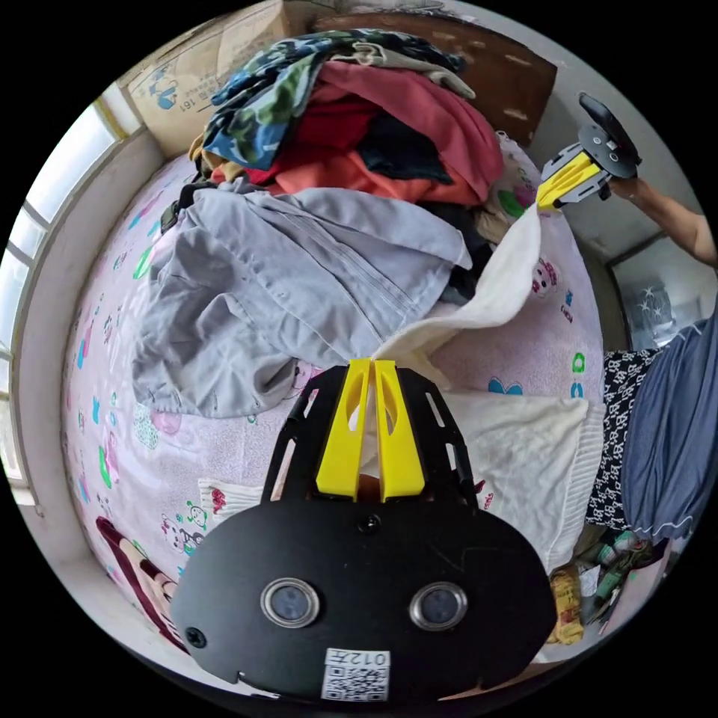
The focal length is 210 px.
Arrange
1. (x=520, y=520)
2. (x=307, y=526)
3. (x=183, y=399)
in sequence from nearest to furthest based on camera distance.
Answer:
1. (x=307, y=526)
2. (x=520, y=520)
3. (x=183, y=399)

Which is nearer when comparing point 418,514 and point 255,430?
point 418,514

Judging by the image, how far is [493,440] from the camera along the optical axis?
0.956 feet

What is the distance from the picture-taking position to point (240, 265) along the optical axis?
344mm

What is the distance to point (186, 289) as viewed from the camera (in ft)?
1.028

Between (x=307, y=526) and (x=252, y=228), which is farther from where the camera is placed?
(x=252, y=228)

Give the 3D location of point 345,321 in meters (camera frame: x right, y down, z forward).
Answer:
(-0.028, -0.071, 0.341)

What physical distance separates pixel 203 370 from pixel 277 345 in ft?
0.587

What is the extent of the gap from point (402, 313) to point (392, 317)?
1.9 cm

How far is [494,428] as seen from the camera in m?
0.294

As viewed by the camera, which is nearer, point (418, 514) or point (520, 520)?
point (418, 514)

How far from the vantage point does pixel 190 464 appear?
1.054 feet

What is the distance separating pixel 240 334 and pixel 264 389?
11.8cm

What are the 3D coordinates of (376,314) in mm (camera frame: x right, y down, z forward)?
(23, -84, 348)

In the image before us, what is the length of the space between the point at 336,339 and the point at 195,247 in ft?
1.155

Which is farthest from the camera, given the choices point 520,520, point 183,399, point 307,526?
point 183,399

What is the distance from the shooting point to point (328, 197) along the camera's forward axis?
24.8 centimetres

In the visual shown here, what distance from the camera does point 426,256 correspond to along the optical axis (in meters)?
0.315

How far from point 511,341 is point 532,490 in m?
0.281

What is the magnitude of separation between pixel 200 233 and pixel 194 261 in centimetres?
5.9

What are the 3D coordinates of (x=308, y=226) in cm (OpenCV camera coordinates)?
(-8.3, -21.1, 27.5)

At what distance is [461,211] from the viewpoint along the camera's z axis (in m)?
0.341

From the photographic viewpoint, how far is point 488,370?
1.078ft
